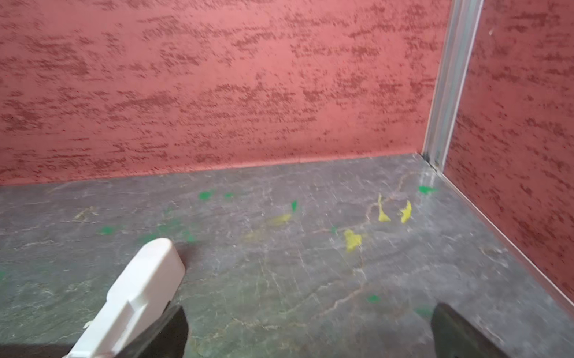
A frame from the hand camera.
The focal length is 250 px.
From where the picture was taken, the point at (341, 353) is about 0.20 m away.
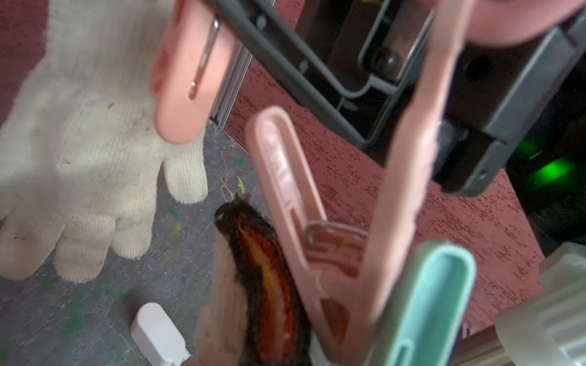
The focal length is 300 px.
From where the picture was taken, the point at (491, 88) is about 0.08 m away.
